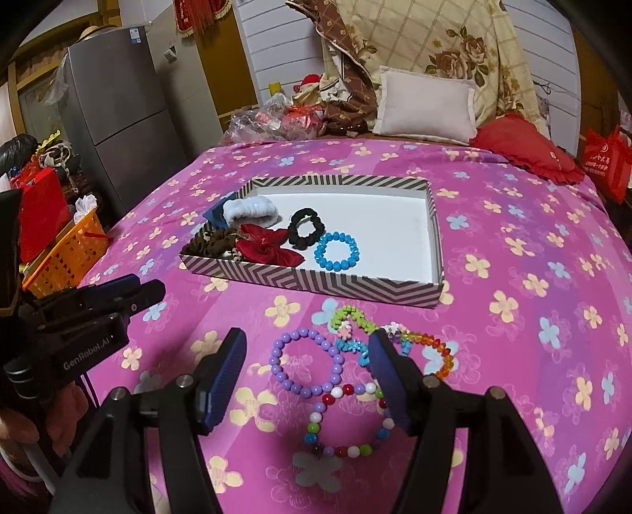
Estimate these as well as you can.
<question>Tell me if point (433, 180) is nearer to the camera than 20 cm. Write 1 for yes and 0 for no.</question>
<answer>0</answer>
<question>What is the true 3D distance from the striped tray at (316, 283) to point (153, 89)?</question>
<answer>Approx. 159.6 cm</answer>
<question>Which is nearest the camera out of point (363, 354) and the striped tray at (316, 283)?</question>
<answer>Point (363, 354)</answer>
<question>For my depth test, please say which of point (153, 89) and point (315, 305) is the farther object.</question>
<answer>Point (153, 89)</answer>
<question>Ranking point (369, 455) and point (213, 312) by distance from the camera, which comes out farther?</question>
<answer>Point (213, 312)</answer>
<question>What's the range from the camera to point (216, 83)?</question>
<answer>Approx. 108.8 cm</answer>
